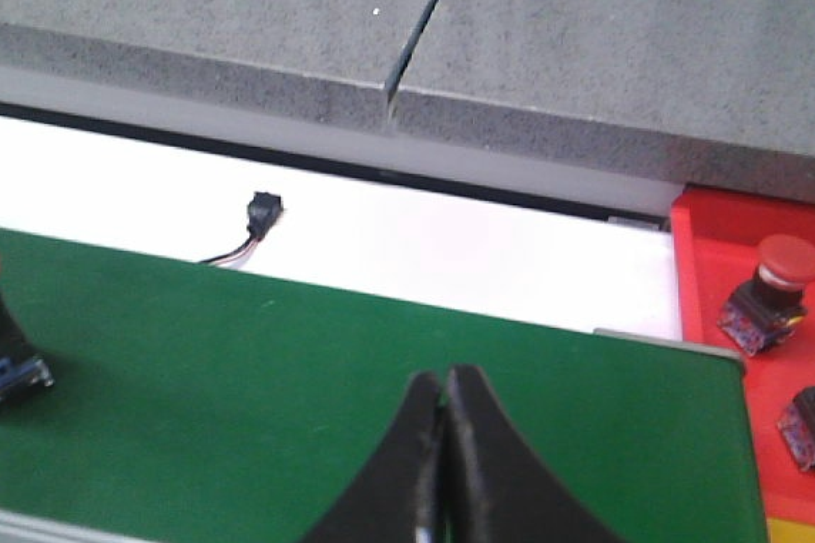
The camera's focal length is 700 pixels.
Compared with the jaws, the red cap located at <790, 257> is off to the right.
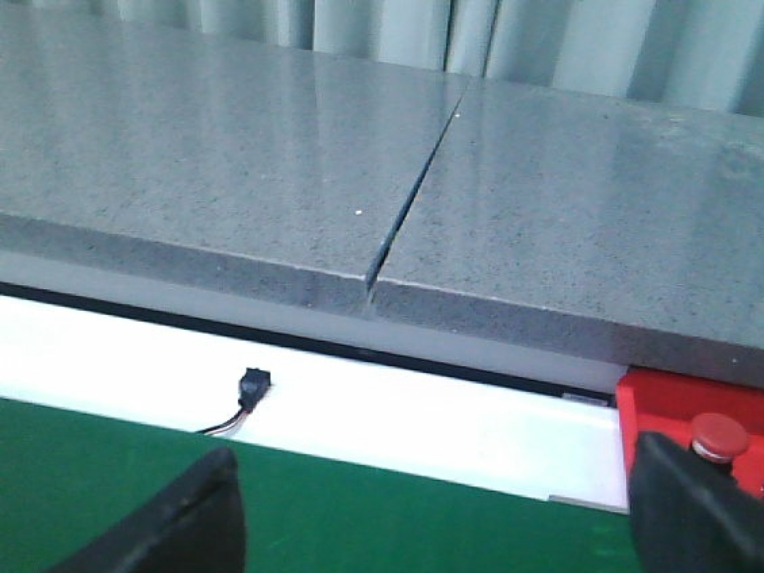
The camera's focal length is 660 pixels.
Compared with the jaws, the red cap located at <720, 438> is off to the right.
